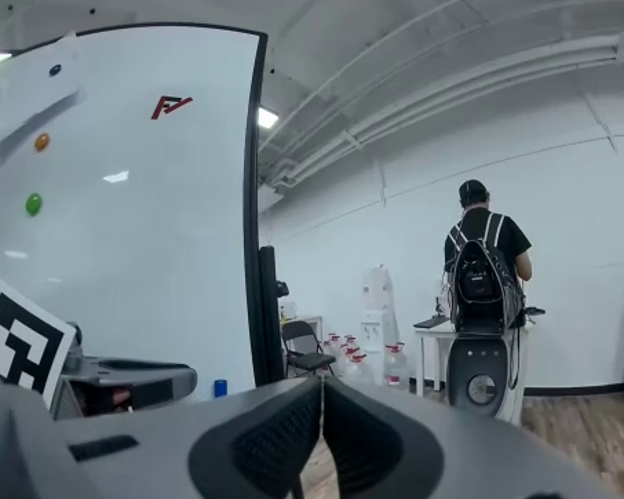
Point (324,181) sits 3.45 metres from the camera.
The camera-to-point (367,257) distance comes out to 2.70 metres.
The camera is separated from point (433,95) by 1.68 metres.
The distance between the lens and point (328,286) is 3.07 metres.
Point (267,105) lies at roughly 2.85 metres from the camera.
